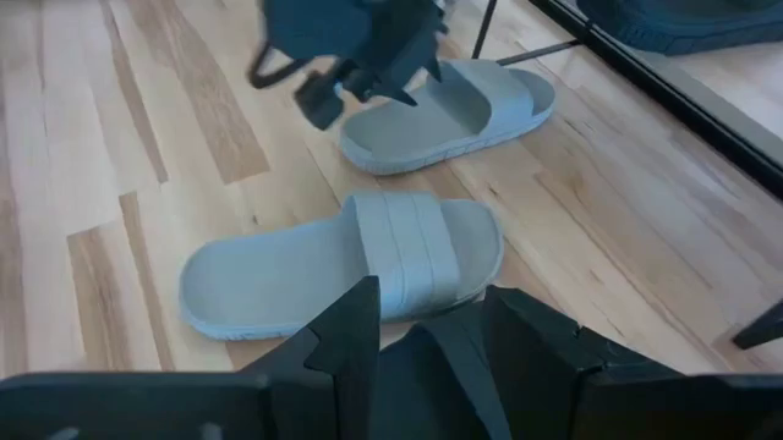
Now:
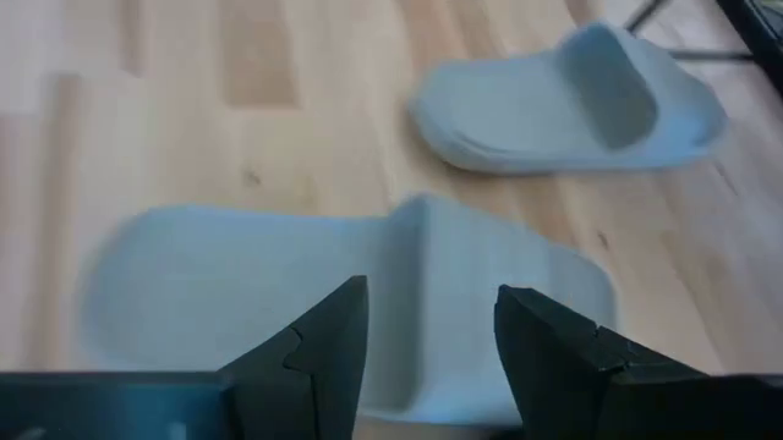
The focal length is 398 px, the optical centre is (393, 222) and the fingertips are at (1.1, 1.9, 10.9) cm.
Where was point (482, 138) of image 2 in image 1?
[388, 154]
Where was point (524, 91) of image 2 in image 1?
[411, 115]
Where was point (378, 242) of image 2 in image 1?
[335, 230]
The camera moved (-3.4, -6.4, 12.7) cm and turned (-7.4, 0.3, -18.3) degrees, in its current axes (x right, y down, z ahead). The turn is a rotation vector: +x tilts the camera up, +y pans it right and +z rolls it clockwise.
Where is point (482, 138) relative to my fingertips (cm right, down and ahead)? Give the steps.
Match in image 1: (388, 154)
Lens distortion: small
Without the rotation = (388, 154) rotated by (7.4, -0.3, 18.3) degrees = (416, 102)
Shift in x = 416 - 482 = -66 px
Pixels from centre = 416 - 393 = 23 px
Depth = (focal length * move right - pixels from centre * move ahead) / shift = (398 * (-3.4) - 23 * 12.7) / (-66) = (-1353.2 - 292.1) / (-66) = -1645.3 / (-66) = 24.9 cm
Right of the camera = (x - centre x) * depth / focal length = (482 - 393) * 24.9 / 398 = 5.6 cm
Down from the camera = (y - centre y) * depth / focal length = (138 - 222) * 24.9 / 398 = -5.3 cm
Offset = (right, down, depth) - fingertips = (5.6, -5.3, 24.9) - (1.1, 1.9, 10.9) = (4.5, -7.2, 14.0) cm
Would the fingertips close on that exact spot? no
